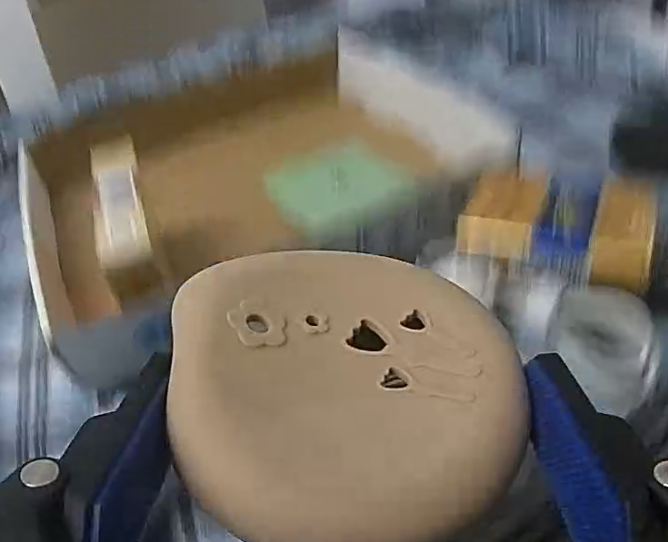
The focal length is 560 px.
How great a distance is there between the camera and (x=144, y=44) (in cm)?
111.9

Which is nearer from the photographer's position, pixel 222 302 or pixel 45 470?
pixel 45 470

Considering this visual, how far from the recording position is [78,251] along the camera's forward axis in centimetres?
29.3

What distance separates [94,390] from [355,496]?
170mm

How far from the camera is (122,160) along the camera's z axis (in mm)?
250

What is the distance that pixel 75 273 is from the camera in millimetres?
280

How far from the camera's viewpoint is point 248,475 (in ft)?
0.290

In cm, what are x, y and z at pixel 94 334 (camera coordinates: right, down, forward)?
(-9.2, 2.6, 20.1)

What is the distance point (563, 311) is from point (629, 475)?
0.487 feet

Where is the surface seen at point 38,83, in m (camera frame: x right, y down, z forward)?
(-0.913, -0.551, 1.470)

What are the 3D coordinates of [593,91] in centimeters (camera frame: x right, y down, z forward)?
(18.9, -12.8, 36.0)

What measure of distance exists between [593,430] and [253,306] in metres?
0.071

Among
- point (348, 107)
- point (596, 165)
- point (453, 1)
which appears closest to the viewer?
point (596, 165)

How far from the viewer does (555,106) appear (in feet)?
1.182

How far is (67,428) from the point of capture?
0.709 ft

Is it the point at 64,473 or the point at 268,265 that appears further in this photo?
the point at 268,265

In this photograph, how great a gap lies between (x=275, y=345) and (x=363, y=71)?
0.305m

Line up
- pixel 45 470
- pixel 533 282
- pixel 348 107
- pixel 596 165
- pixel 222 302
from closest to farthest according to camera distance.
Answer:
pixel 45 470 < pixel 222 302 < pixel 533 282 < pixel 596 165 < pixel 348 107

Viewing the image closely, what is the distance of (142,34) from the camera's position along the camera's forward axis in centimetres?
110.1

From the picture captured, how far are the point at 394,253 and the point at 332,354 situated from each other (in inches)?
6.25

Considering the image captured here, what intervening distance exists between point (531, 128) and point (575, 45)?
0.100 m

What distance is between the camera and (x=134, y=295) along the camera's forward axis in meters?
0.213
